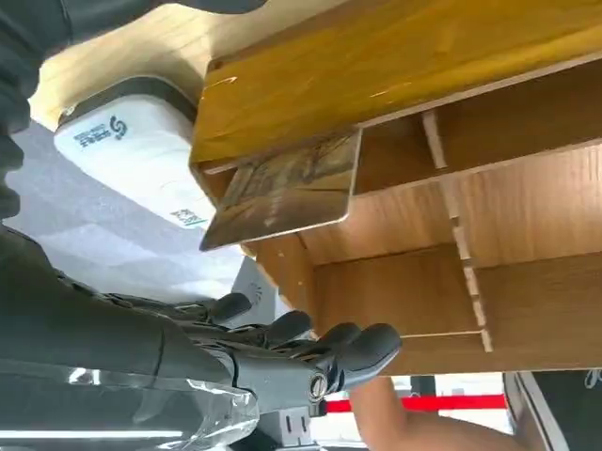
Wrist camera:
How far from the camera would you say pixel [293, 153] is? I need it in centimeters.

15.8 centimeters

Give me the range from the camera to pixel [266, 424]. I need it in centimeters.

124.2 centimeters

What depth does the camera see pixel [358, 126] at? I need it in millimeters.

149 millimeters

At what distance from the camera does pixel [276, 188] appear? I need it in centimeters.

14.3 centimeters

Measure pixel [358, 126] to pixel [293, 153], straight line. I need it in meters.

0.027 meters

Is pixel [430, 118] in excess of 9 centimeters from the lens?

yes

